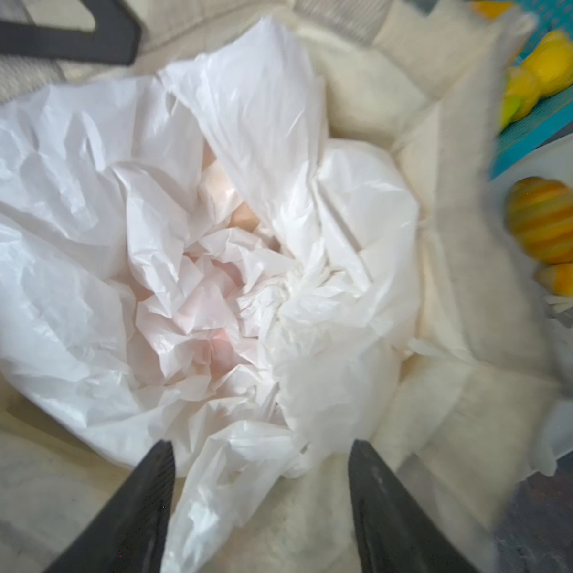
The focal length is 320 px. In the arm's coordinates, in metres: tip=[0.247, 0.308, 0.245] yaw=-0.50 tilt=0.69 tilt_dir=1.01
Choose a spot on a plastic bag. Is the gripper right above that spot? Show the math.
Plastic bag: pixel (115, 223)
Where the gripper would land: (249, 414)
Offset right in the picture: about -0.059 m
Offset up in the picture: about 0.079 m
Picture right, in the arm's axes = (cos(yaw), sin(yaw)) = (cos(-0.50), sin(-0.50)) = (0.878, -0.479)
Picture up, in the arm's axes = (-sin(yaw), cos(yaw)) = (0.479, 0.878)
Move = offset right * picture right + offset up * picture up = -0.059 * (0.878, -0.479) + 0.079 * (0.479, 0.878) = (-0.014, 0.098) m
New position = tip + move = (0.247, 0.308) + (-0.014, 0.098) = (0.233, 0.406) m
Distance to move = sqrt((-0.014)^2 + 0.098^2) = 0.099 m
Lined up (within 0.02 m)? 0.099 >= 0.02, so no
